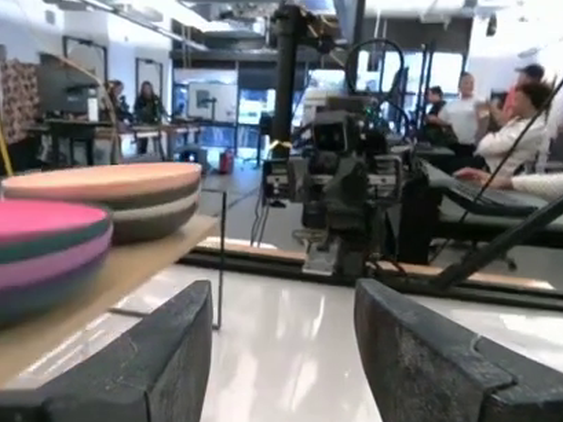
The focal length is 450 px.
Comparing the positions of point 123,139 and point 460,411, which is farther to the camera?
point 123,139

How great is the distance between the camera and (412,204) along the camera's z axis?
1087 mm

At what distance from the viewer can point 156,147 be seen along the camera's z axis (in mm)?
5215

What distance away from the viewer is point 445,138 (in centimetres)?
394.1

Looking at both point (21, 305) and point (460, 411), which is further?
point (21, 305)

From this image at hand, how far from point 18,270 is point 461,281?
687 mm

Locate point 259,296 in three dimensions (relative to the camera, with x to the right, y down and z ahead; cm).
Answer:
(-3.5, 13.2, 68.7)

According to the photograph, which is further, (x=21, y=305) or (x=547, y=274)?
(x=547, y=274)

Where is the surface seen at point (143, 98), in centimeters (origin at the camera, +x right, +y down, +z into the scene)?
(-160.6, -131.3, 511.5)

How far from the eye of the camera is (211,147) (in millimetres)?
5443

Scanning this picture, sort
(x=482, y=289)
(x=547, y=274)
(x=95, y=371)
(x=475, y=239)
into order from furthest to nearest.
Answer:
(x=475, y=239) → (x=547, y=274) → (x=482, y=289) → (x=95, y=371)

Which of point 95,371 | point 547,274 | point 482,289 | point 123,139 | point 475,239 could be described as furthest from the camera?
point 123,139

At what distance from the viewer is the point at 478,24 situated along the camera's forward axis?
5174 mm

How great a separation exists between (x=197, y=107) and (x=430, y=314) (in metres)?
5.516

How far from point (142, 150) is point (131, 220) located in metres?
4.948

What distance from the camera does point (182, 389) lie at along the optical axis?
75 mm

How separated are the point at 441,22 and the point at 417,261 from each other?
4.989m

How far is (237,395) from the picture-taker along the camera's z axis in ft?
1.430

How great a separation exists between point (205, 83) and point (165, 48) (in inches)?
25.84

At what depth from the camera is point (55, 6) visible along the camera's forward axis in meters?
4.995

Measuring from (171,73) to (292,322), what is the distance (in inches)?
206.43

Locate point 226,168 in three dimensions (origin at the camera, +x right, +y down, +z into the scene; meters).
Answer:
(-0.668, -0.509, 5.339)

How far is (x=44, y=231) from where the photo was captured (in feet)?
0.687
